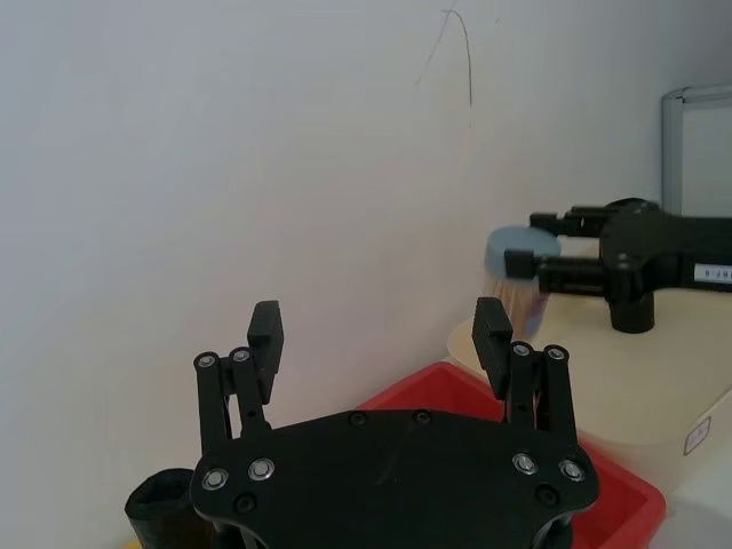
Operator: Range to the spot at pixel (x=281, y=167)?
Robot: 41.8 centimetres
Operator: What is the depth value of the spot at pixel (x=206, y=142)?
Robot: 37.8 centimetres
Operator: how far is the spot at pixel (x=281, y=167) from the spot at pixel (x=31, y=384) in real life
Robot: 27.7 centimetres
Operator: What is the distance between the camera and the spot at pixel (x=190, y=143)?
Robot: 37.2 centimetres
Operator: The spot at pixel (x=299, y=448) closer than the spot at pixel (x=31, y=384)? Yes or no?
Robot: yes
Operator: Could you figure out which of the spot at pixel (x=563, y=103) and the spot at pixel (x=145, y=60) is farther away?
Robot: the spot at pixel (x=563, y=103)
